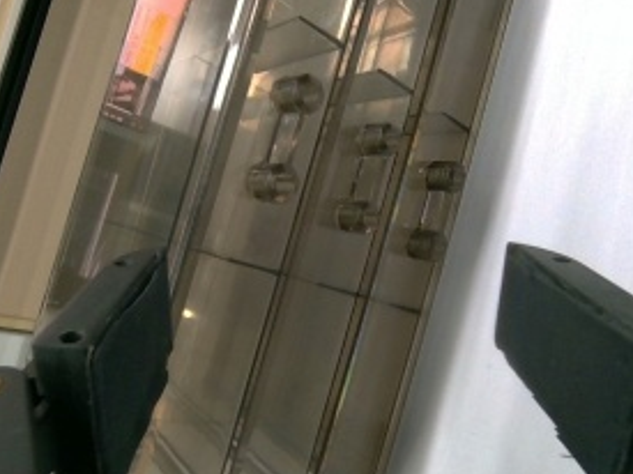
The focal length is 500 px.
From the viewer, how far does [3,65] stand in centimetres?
81.4

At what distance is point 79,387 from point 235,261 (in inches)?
3.15

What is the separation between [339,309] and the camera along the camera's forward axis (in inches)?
6.53

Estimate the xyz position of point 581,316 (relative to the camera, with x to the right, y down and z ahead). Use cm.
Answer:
(4.1, 1.2, 7.9)

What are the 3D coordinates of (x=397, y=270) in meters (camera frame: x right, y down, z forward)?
(0.028, 0.012, 0.180)

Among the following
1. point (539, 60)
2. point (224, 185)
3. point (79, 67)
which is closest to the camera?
point (224, 185)

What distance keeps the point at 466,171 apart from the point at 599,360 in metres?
0.128

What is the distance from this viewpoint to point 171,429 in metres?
0.134

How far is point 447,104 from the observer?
186mm

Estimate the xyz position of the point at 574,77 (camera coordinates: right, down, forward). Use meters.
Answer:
(0.087, -0.054, 0.177)

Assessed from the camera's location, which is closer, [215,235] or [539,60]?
[215,235]

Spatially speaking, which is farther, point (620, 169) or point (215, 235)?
point (620, 169)

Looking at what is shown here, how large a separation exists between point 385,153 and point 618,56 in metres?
0.080

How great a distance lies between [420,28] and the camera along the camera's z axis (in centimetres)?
17.3

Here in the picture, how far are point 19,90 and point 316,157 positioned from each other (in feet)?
2.913

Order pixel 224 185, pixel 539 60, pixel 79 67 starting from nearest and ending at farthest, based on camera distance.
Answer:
pixel 224 185, pixel 539 60, pixel 79 67

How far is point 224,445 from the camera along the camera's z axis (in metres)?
0.144

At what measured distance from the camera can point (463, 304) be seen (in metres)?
0.185

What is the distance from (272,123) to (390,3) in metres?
0.060

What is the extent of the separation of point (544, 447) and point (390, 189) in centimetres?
9.3

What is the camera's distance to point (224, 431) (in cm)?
14.4

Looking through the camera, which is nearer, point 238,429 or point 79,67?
point 238,429

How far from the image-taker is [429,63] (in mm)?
177
